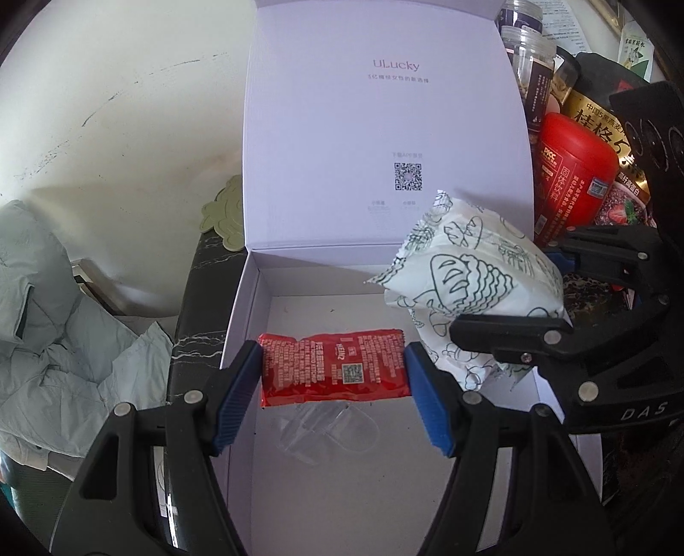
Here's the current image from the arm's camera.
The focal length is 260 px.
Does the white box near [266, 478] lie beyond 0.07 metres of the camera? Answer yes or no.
yes

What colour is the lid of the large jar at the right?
The lid of the large jar is red.

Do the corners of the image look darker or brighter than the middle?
Darker, especially at the edges

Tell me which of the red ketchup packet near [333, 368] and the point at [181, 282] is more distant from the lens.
The point at [181, 282], by depth.

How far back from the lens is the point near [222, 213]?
About 0.301 metres from the camera.

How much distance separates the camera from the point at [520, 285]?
About 0.082 metres.

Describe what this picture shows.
Black gripper jaws with blue pads hold a small printed packet above an open box, while another gripper at the right holds a patterned packet, with jars and containers behind it and a puffy garment at the left.

